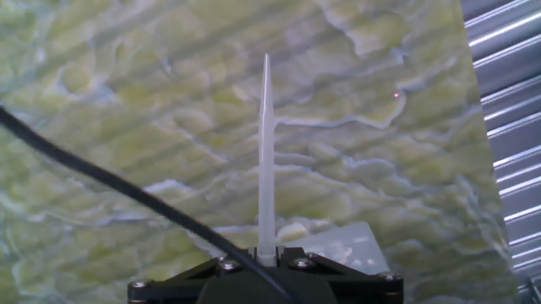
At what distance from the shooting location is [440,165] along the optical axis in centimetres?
40.1

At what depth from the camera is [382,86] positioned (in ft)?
1.181

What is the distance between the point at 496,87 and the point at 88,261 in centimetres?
47.8

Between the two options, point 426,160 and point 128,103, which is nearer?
point 128,103

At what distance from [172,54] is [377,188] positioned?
0.250 metres

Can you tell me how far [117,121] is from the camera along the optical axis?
1.215 feet

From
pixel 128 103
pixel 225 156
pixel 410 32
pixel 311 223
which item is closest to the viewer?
pixel 410 32

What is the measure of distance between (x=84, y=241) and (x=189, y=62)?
247 millimetres

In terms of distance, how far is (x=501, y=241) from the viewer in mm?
451

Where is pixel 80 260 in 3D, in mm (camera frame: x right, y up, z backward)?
(-225, -131, -449)

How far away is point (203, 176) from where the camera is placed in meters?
0.401

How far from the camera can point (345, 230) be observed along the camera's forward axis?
430mm

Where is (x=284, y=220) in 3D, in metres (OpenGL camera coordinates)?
(0.013, -0.082, -0.430)

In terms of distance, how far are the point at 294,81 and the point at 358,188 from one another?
141 millimetres

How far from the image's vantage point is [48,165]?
391 millimetres

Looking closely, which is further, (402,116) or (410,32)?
(402,116)

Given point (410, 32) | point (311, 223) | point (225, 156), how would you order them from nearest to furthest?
point (410, 32) < point (225, 156) < point (311, 223)

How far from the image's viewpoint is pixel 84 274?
45.9cm

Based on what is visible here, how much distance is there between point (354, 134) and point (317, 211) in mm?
100

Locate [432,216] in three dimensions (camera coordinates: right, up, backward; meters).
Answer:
(0.179, -0.077, -0.431)

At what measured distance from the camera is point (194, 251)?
44.7 centimetres

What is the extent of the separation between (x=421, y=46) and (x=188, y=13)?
20.6 centimetres
